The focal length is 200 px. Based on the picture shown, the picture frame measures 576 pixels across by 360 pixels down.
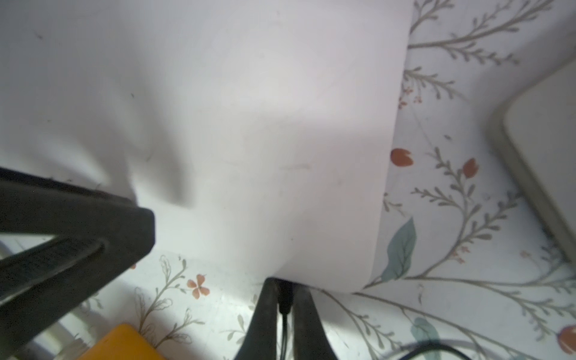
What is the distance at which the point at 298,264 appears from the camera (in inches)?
3.78

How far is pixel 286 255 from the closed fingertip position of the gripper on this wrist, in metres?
0.01

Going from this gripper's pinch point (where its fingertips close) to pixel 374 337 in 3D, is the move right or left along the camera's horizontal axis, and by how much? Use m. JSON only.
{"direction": "right", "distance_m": 0.041}

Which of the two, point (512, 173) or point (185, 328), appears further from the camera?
point (185, 328)

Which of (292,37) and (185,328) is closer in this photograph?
(292,37)

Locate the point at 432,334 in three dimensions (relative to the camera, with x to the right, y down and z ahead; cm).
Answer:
(6.6, 6.6, 9.1)

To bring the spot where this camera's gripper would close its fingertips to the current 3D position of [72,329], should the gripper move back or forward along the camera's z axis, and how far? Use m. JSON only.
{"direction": "forward", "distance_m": 0.025}

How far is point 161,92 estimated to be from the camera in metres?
0.09

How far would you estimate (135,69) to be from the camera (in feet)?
0.28

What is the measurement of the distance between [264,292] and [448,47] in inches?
4.80

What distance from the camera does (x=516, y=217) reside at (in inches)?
3.29

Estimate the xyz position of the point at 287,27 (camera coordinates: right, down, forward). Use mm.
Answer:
(1, -54, 78)

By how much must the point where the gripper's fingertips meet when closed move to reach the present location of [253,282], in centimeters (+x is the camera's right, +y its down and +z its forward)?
(-1.7, 0.0, 0.7)

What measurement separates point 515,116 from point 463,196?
0.03 m

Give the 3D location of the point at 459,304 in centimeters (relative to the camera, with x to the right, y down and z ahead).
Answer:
(7.7, 5.3, 8.8)

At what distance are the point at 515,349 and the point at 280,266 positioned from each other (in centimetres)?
10.5

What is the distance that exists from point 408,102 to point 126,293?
0.17 metres

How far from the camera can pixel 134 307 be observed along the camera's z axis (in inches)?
4.47

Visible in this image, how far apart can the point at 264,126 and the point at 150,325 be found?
4.77 inches

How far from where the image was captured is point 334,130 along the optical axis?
8.6cm

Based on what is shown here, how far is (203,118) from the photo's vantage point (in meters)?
0.09

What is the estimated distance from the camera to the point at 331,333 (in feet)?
0.32

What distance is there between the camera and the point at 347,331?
0.10 metres

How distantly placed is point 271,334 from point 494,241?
0.321 ft
